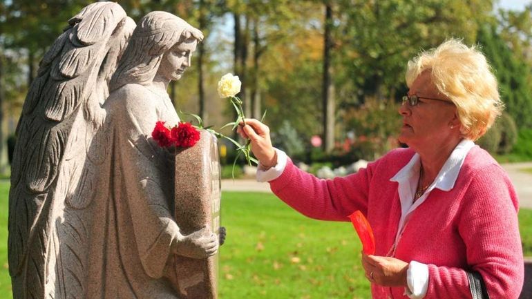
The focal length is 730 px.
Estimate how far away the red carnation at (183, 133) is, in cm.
334.0
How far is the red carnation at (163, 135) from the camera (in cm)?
336.7
